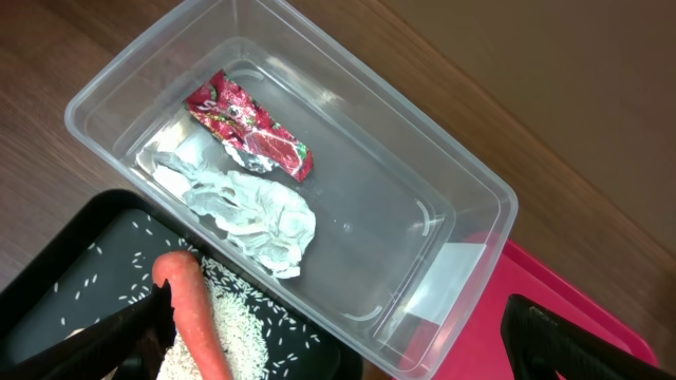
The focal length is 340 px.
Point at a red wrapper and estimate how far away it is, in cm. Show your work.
Location: (224, 107)
Endpoints: (200, 87), (302, 180)
Apparent size = √((302 − 200)² + (180 − 87)²) = 138 px
Real size ≈ 13.7 cm
Depth = focal length × real size ÷ apparent size = 340 × 13.7 ÷ 138 = 33.8 cm
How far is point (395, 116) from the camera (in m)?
0.313
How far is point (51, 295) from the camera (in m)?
0.286
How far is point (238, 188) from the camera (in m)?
0.309
